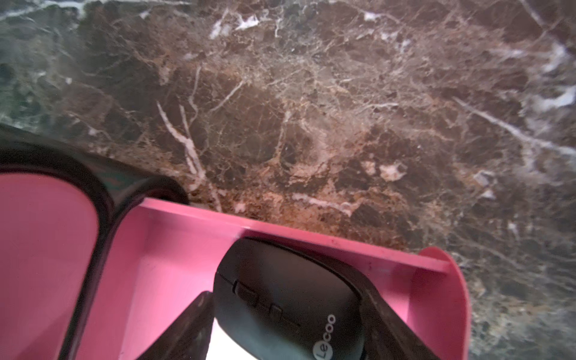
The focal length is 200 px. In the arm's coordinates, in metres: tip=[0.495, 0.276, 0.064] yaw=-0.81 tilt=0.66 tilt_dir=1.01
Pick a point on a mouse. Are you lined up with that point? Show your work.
Mouse: pixel (286, 308)
Going straight down, the gripper lands at: (287, 298)
Gap right in the picture ≈ 0.000 m
Gap up in the picture ≈ -0.004 m
Picture right, in the arm's axes = (cos(yaw), sin(yaw)) = (cos(-0.81), sin(-0.81)) = (0.689, -0.724)
Picture up, in the arm's axes = (-sin(yaw), cos(yaw)) = (0.724, 0.689)
Move = gap right · picture right + gap up · picture up = 0.000 · (0.689, -0.724) + (-0.004) · (0.724, 0.689) = (-0.003, -0.003) m
Goal = tip + move = (0.495, 0.276) + (-0.003, -0.003) = (0.492, 0.273) m
Length of the move = √((-0.003)² + (-0.003)²) = 0.004 m
Lined up (within 0.02 m)? 0.004 < 0.02, so yes
